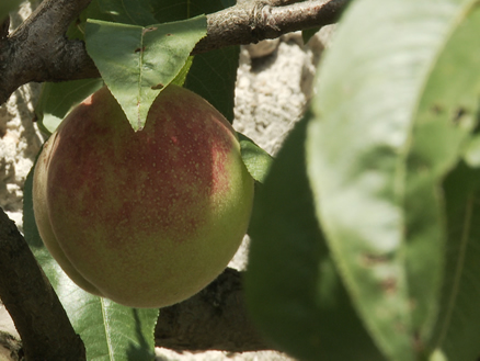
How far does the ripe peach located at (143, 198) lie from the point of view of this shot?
about 30.2 cm

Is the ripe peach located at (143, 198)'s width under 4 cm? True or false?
false

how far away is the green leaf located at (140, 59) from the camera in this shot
about 28.7 cm

